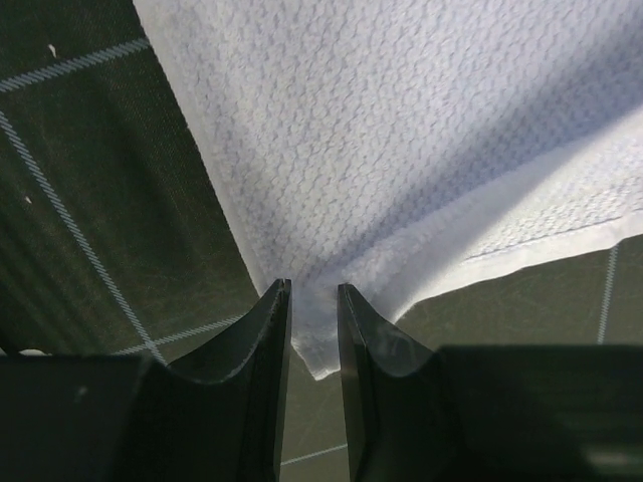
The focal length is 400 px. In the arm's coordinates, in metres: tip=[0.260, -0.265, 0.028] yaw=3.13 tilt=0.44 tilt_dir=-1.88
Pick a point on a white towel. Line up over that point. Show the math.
White towel: at (412, 151)
Spot straight below the gripper: (311, 280)
Gap right in the picture ~ 0.036 m
Gap up in the picture ~ 0.050 m
Picture right, in the arm's axes = (cos(yaw), sin(yaw)) = (cos(3.13), sin(3.13)) = (-1.000, 0.012)
Picture up, in the arm's axes = (-sin(yaw), cos(yaw)) = (-0.012, -1.000)
Move = gap right * picture right + gap up * picture up = 0.036 * (-1.000, 0.012) + 0.050 * (-0.012, -1.000) = (-0.037, -0.050) m
Target = tip + move = (0.260, -0.265) + (-0.037, -0.050) = (0.223, -0.315) m
Distance to move = sqrt((-0.037)**2 + (-0.050)**2) = 0.062 m
Lined up before the move (within 0.02 m)? 0.062 >= 0.02, so no
